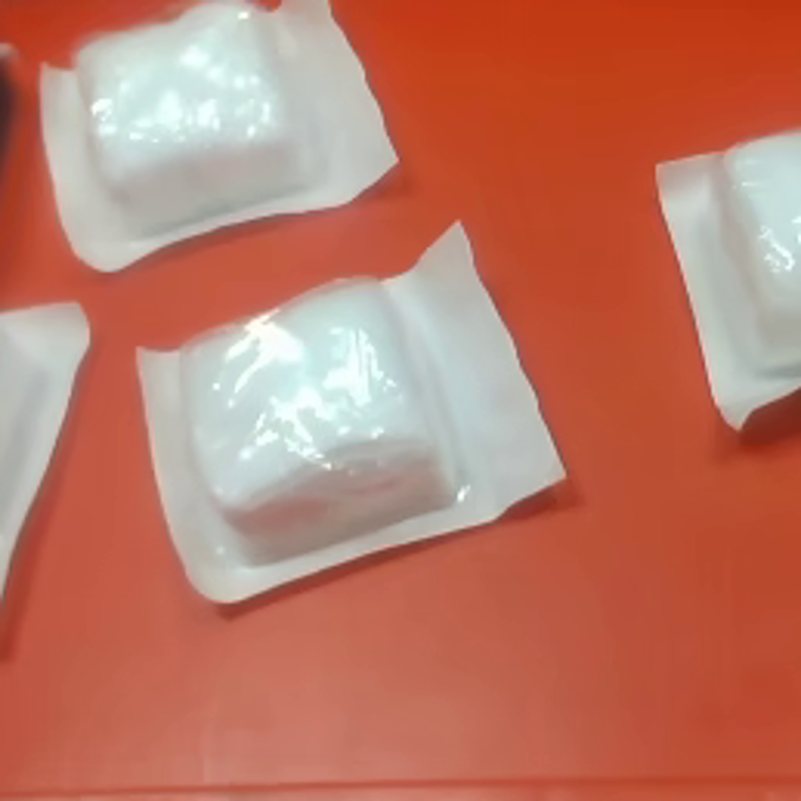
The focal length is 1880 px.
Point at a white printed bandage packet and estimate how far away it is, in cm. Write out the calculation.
Location: (335, 428)
Opposite edges: (163, 496), (517, 357)
Size in the image = √((517 - 163)² + (496 - 357)²) = 380 px
True size ≈ 8.4 cm
Distance = focal length · true size / size in the image = 1880 · 8.4 / 380 = 41.6 cm
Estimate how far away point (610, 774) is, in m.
0.384
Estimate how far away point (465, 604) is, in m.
0.407
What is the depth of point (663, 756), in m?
0.384
